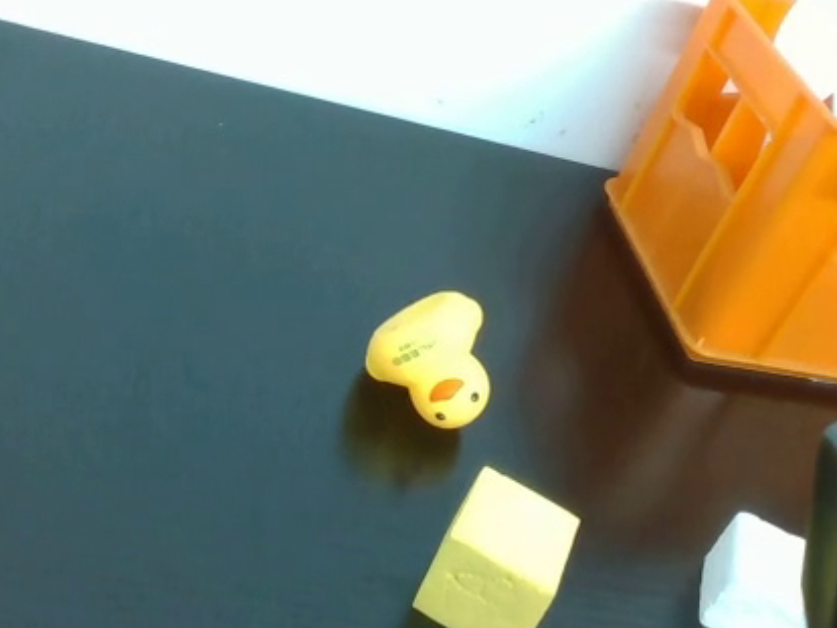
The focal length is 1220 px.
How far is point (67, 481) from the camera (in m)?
0.389
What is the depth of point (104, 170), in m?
0.531
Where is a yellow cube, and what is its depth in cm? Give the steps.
Location: (492, 580)
Opposite edges: (445, 535), (553, 594)
Size in the image = √((553 - 445)² + (594 - 535)²) = 123 px
Physical size ≈ 3.7 cm
Distance = focal length · physical size / size in the image = 1220 · 3.7 / 123 = 36.7 cm
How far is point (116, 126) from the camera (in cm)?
56.2
